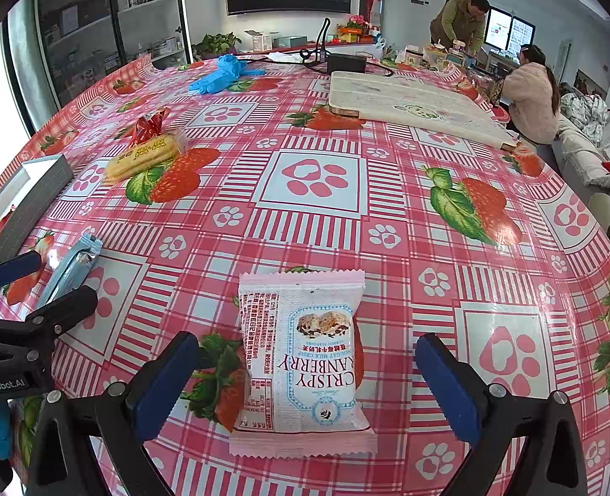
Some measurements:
How far does the camera sit from the pink-and-white cranberry crisp packet at pixel [303, 363]? Report lengths in mm. A rough figure will do. Digits only. Answer: 87
The spot at [255, 432] is how far from the camera? Report lengths in mm. A rough figure will do. Digits only. Answer: 77
Please determine how far apart the pink-and-white cranberry crisp packet at pixel [303, 363] and the spot at [255, 432] are. Report lengths in mm. A rough figure will do. Digits only. Answer: 33
How far from the camera would you say the spot at [446, 143] is? Report lengths in mm. A rough figure will do. Digits only. Answer: 229
what is distance of the spot at [471, 254] to the camera
Report lengths in mm. A rough figure will do. Digits only. Answer: 140
